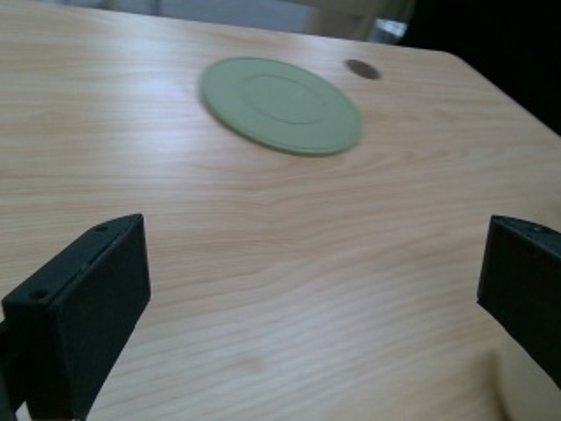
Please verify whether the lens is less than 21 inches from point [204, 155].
yes

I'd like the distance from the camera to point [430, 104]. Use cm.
Maybe 46.8 centimetres.

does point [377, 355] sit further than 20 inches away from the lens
no

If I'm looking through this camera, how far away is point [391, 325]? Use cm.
22.6 centimetres from the camera.

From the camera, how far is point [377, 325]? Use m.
About 0.223 metres from the camera.

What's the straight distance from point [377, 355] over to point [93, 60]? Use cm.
Looks like 32.0 centimetres.

